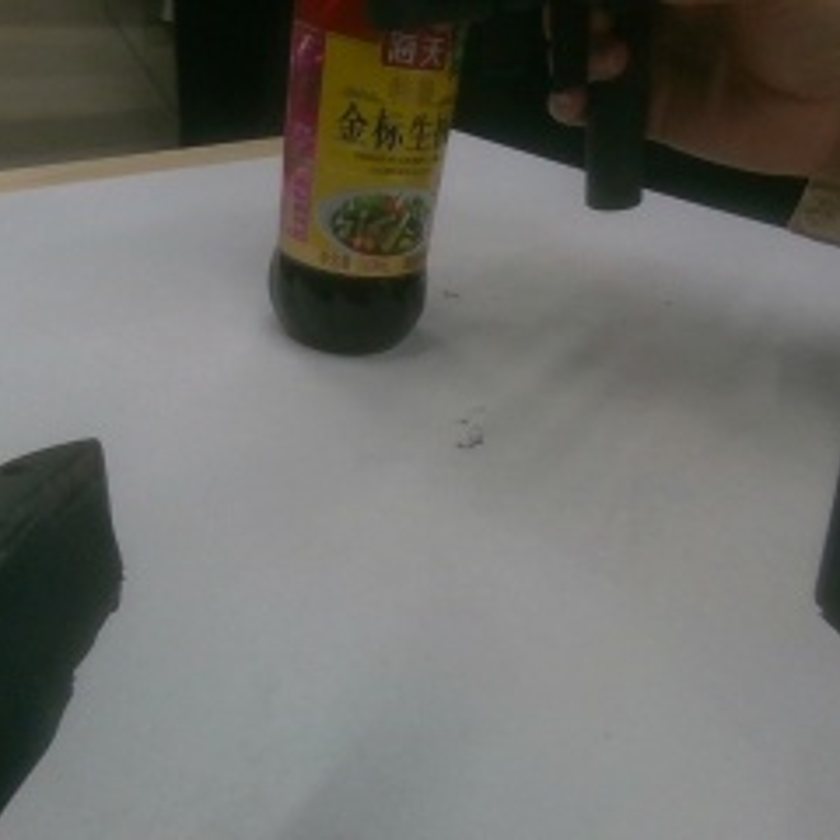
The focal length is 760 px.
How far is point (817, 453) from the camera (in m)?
0.294
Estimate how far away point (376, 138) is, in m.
0.259
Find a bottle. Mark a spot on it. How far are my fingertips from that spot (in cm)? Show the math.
Where the fingertips would meet: at (453, 470), depth ≈ 11.4 cm
Bottle: at (369, 96), depth ≈ 25.1 cm
Ahead = object depth - fingertip depth = 25.1 - 11.4 = 13.7 cm
Right of the fingertips ≈ -1.6 cm
Down from the fingertips ≈ -11.5 cm
Total distance = sqrt(ahead^2 + right^2 + down^2) = sqrt(13.7^2 + (-1.6)^2 + (-11.5)^2) = 18.0 cm
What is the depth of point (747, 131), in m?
0.287
